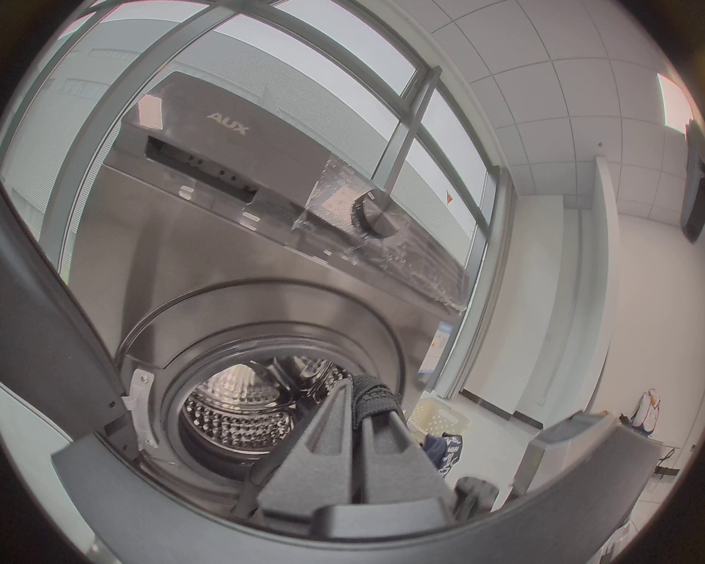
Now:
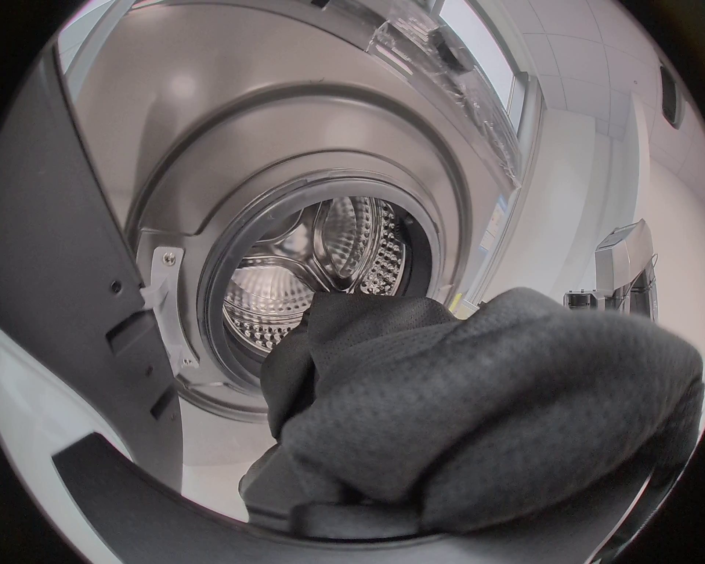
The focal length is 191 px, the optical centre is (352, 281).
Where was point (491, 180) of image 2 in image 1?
[427, 316]
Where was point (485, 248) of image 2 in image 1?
[427, 370]
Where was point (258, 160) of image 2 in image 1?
[208, 329]
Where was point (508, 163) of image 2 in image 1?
[445, 297]
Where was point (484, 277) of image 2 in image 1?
[462, 367]
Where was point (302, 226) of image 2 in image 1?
hidden
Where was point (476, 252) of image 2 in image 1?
[417, 376]
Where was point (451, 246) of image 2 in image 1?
[386, 377]
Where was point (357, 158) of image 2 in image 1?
[284, 327]
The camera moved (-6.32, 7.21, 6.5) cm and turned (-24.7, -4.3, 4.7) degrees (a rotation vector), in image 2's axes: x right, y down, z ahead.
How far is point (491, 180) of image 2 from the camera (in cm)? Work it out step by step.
Match in image 1: (427, 316)
Lens distortion: too large to triangulate
Estimated depth ≈ 23.2 cm
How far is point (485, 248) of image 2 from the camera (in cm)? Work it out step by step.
Match in image 1: (427, 370)
Lens distortion: too large to triangulate
Estimated depth ≈ 32.0 cm
